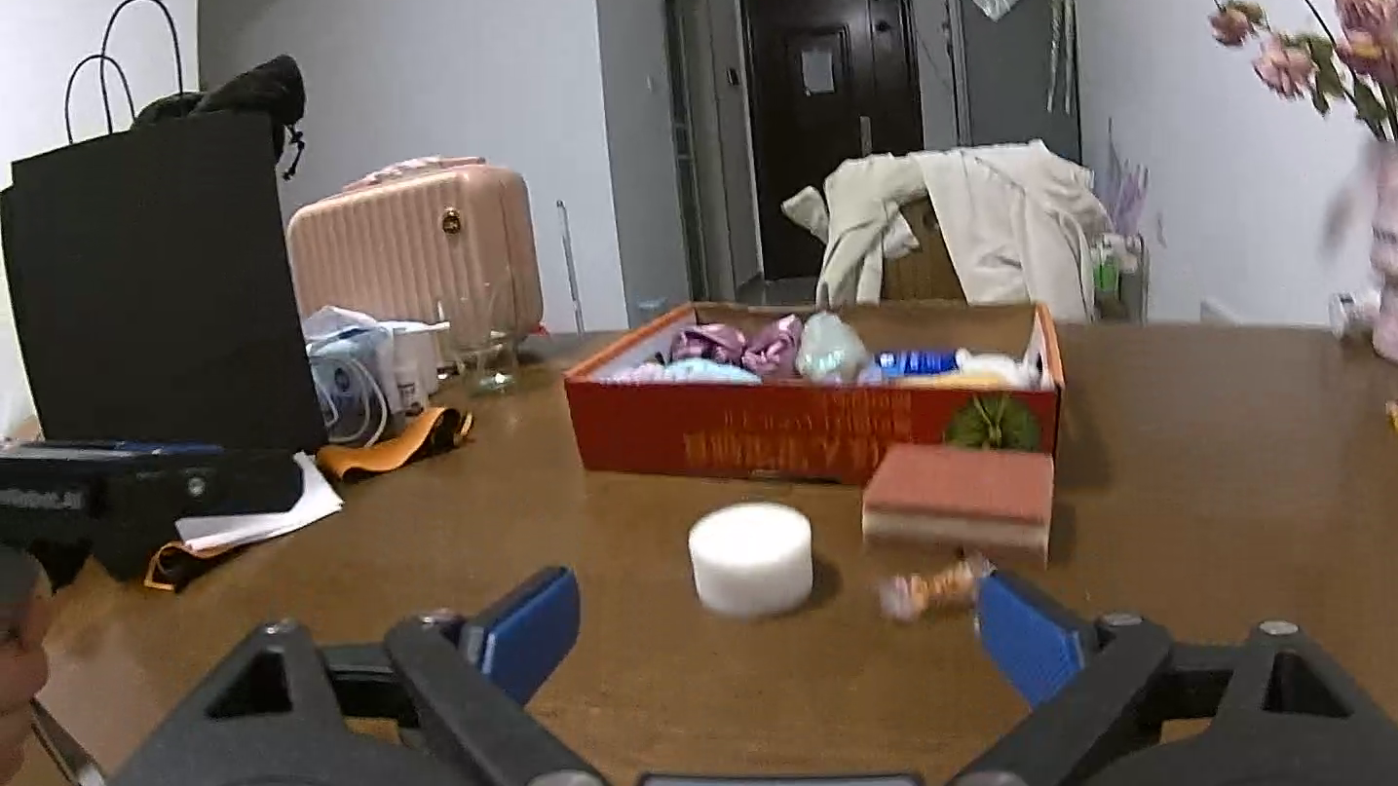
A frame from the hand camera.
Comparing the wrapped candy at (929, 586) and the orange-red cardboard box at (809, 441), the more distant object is the orange-red cardboard box.
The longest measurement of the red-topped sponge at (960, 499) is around 0.099 meters.
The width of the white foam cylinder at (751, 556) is 0.058 meters.
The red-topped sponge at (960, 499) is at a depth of 0.364 meters.
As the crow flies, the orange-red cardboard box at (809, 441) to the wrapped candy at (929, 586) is 0.146 meters.
